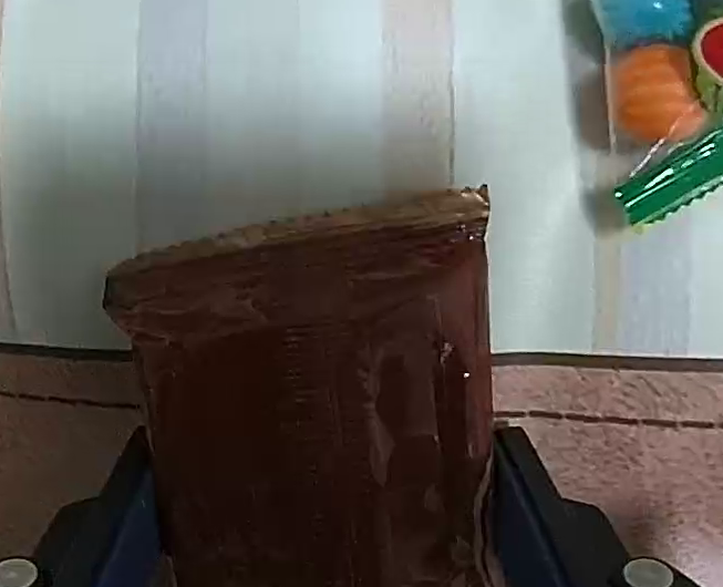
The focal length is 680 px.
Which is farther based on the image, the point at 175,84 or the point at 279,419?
the point at 175,84

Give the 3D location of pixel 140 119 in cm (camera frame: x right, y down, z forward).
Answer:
(-4.8, -3.8, 14.1)

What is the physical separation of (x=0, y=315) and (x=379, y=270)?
0.107m

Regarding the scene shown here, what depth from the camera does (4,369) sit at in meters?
0.154

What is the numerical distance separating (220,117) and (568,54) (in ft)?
0.250

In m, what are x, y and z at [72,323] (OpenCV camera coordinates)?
(-0.068, 0.008, 0.152)

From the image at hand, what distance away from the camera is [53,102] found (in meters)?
0.141

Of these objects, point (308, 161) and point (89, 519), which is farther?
point (308, 161)

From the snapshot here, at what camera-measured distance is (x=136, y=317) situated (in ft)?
0.318

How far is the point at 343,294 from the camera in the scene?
9.6 cm

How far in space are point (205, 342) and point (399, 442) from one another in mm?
32

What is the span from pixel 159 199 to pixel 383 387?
7.5cm

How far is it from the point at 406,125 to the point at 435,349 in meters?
0.060

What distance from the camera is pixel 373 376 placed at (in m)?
0.098

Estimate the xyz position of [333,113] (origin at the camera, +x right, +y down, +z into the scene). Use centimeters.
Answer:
(-0.6, -3.7, 13.9)

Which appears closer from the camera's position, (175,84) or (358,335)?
(358,335)

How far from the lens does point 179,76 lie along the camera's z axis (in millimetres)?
139

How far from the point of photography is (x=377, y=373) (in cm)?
9.8

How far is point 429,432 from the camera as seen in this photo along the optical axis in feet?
0.327

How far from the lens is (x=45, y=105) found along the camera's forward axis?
141mm
